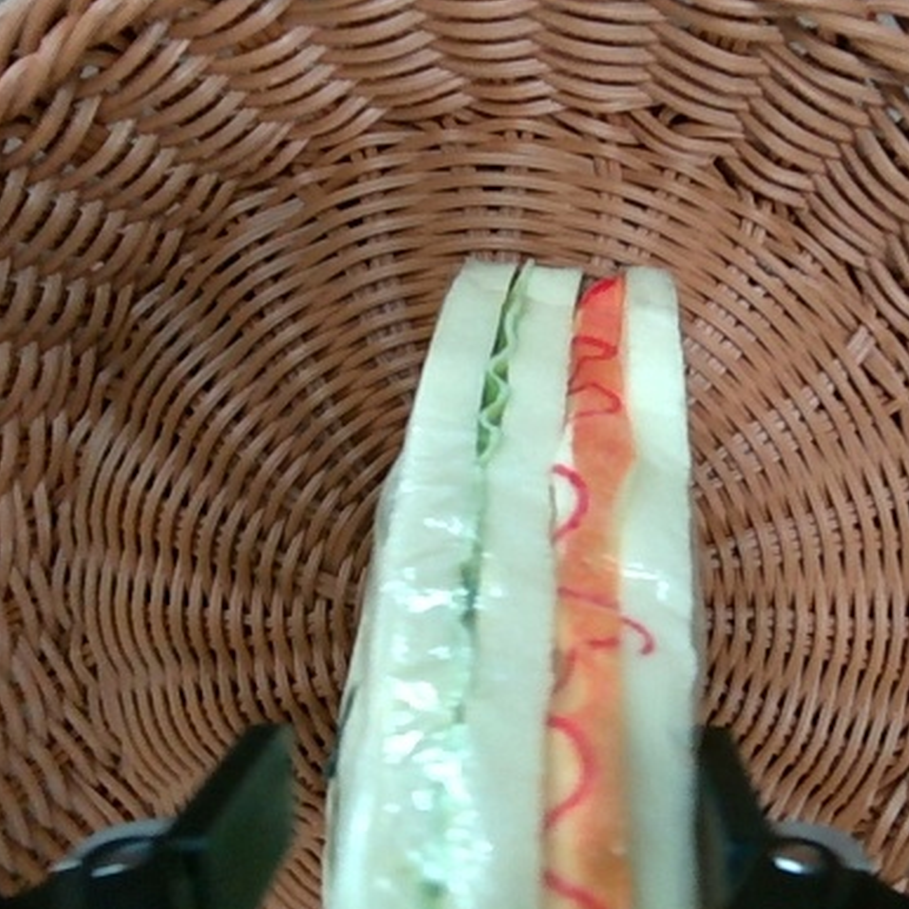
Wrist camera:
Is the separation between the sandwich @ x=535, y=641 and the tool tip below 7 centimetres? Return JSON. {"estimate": true}
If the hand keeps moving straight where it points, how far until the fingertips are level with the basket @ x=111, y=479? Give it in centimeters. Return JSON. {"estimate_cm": 5.9}
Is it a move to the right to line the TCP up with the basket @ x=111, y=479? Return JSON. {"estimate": false}
